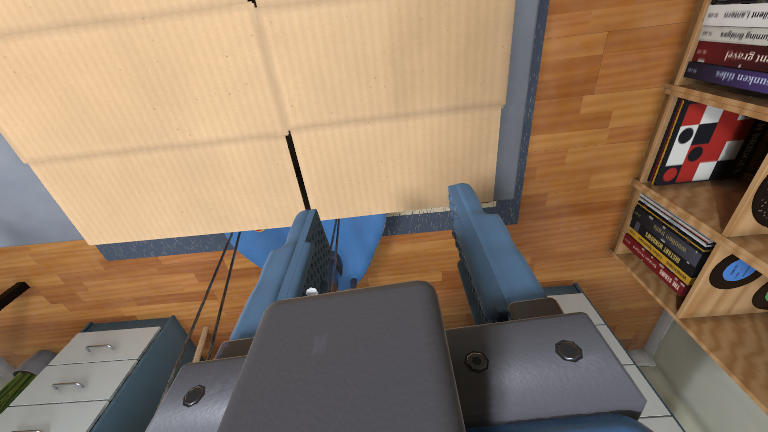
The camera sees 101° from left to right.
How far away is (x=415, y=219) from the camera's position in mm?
1382

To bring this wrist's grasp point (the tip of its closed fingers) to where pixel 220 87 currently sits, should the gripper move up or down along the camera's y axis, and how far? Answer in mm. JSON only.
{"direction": "up", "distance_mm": 112}

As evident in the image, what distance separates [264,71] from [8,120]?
0.24 metres

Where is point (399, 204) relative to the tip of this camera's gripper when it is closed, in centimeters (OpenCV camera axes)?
(1.5, -1.5, 18.0)

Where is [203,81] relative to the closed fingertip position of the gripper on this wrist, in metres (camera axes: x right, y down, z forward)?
(-0.154, -0.116, 0.111)

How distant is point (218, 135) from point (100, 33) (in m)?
0.11

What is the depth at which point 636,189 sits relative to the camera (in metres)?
1.28

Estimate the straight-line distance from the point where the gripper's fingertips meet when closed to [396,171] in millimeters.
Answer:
167

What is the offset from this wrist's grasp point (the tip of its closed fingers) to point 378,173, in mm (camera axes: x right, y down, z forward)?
(-7, -45, 160)

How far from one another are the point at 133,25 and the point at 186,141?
0.09 m

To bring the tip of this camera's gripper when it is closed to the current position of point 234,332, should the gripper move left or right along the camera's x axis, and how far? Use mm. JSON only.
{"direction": "left", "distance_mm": 46}

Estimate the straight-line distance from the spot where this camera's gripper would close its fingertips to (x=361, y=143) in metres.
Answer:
0.16

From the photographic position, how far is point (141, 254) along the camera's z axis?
58.00 inches

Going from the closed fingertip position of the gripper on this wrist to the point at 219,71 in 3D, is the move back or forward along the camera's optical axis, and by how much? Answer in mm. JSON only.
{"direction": "forward", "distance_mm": 107}

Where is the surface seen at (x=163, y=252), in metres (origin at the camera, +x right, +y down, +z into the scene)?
(-1.018, 0.168, 1.468)

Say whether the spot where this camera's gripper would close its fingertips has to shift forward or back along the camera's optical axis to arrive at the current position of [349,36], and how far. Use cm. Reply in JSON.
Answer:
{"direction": "forward", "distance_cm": 9.6}

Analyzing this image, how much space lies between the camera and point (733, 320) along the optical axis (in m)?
1.10

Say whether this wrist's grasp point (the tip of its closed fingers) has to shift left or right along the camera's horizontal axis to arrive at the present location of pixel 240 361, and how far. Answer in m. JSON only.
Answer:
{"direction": "left", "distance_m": 0.035}

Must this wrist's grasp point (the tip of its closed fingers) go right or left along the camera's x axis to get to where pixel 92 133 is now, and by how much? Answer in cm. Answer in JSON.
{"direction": "left", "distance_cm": 26.9}

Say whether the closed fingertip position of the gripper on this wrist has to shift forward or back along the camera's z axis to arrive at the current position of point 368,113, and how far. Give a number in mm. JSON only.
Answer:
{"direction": "forward", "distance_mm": 129}
